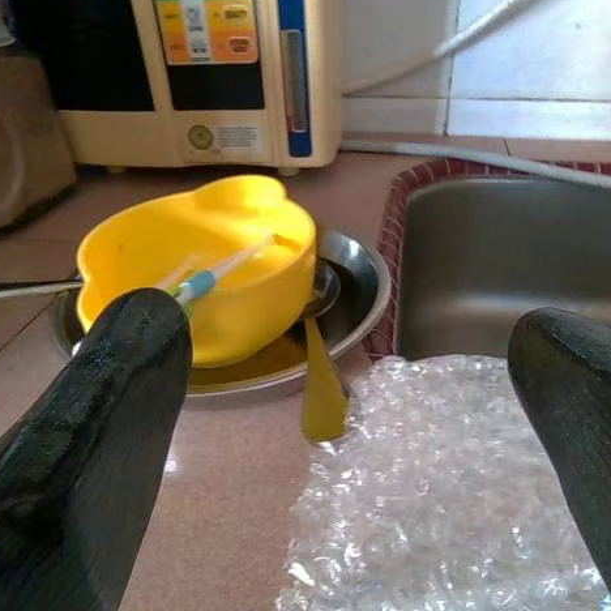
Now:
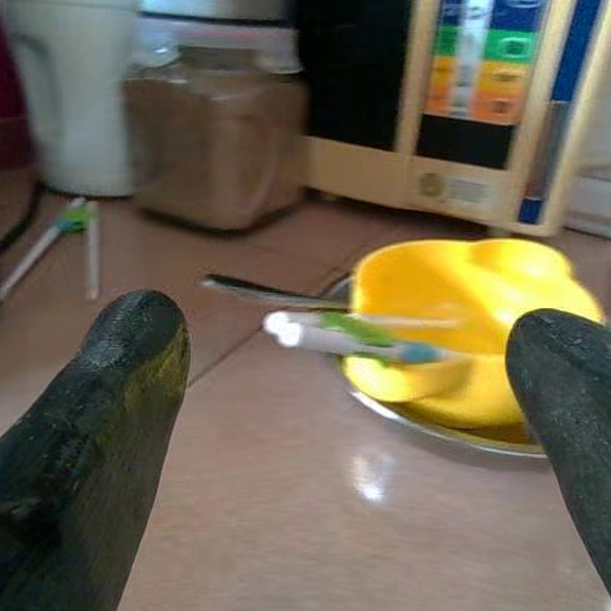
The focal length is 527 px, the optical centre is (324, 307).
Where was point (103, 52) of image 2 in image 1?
out of view
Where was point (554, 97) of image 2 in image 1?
[283, 26]
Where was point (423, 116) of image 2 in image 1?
[168, 68]
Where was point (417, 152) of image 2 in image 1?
[175, 106]
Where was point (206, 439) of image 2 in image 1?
out of view
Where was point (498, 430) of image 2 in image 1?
[239, 366]
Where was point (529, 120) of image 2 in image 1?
[268, 54]
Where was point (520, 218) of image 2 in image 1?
[293, 153]
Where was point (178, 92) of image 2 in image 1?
out of view
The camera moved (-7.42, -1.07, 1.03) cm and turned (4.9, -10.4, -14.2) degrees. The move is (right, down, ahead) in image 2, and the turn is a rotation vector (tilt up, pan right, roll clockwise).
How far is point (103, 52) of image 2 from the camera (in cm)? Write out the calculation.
Same point in image 1: out of view, so can't triangulate
Depth by eye ≈ 38.3 cm
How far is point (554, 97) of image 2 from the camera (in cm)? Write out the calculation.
Same point in image 1: (283, 26)
Lens distortion: small
With the camera's turn undone = (283, 26) rotated by (-4.9, 10.4, 14.2) degrees = (441, 88)
Disparity in x = 441 - 554 = -113 px
Pixels from centre = 441 - 324 = 117 px
Depth = (focal length × move right - pixels from centre × move ahead) / disparity = (527 × (-7.42) - 117 × 1.03) / (-113) = (-3910.34 - 120.51) / (-113) = -4030.85 / (-113) = 35.7 cm
